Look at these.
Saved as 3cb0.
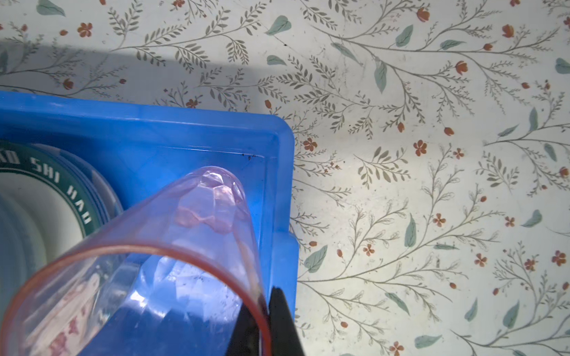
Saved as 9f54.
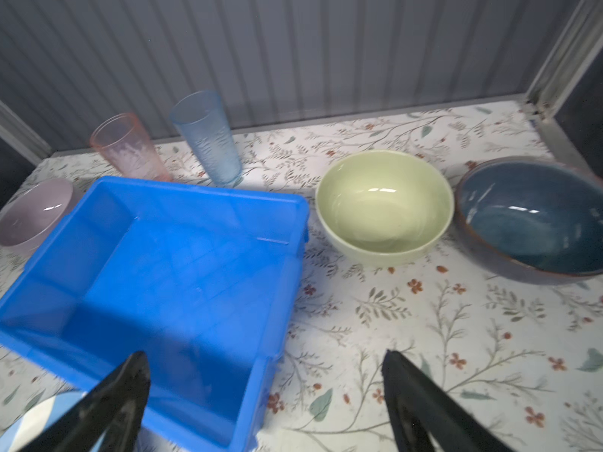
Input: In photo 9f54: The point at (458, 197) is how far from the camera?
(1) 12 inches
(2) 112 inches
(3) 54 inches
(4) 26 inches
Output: (1) 12 inches
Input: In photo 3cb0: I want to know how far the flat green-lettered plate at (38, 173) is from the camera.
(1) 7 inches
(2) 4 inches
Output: (1) 7 inches
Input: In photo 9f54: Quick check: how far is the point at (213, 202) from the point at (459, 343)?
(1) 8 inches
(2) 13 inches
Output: (2) 13 inches
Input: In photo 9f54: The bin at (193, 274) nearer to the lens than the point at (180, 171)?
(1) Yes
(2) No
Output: (1) Yes
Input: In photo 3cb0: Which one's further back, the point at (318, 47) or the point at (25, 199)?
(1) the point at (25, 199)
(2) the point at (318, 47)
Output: (2) the point at (318, 47)
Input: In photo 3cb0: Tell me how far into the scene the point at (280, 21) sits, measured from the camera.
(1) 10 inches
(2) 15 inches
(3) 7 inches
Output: (1) 10 inches
